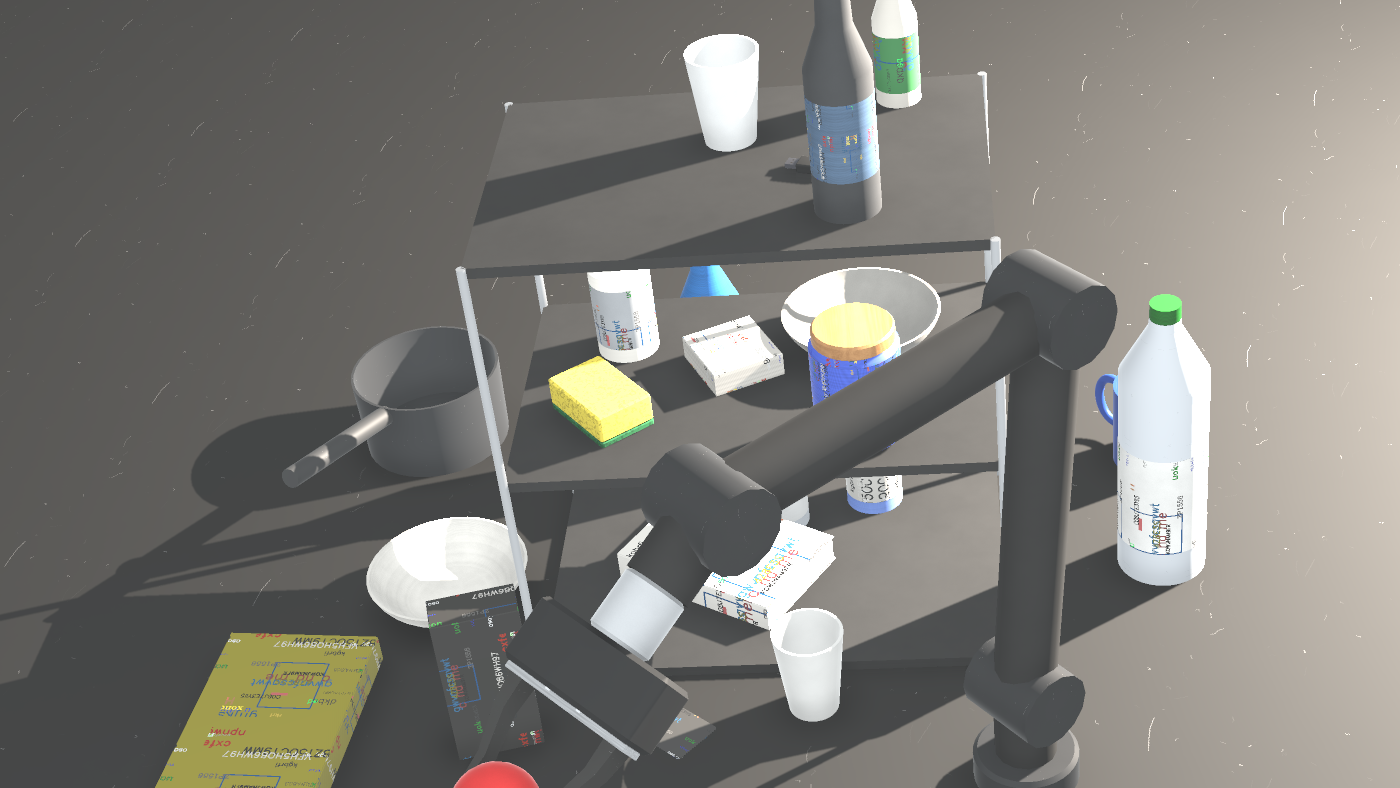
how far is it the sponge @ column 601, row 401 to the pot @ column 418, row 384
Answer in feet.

1.9ft

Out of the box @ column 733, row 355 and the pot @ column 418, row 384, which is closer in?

The box

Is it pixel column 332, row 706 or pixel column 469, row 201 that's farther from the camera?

Pixel column 469, row 201

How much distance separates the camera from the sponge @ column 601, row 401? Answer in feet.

6.9ft

